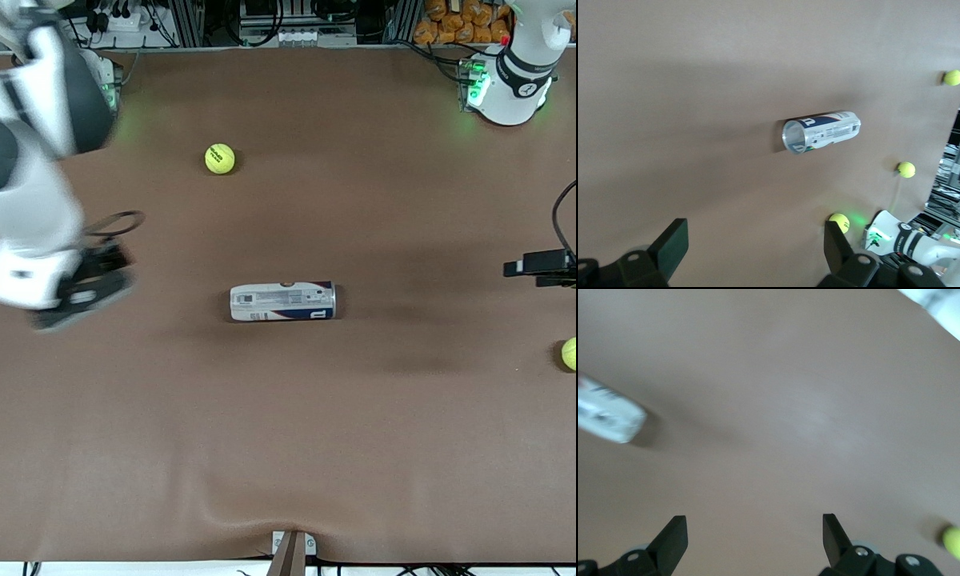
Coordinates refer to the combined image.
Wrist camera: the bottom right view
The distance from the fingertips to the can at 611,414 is 32.6 cm.
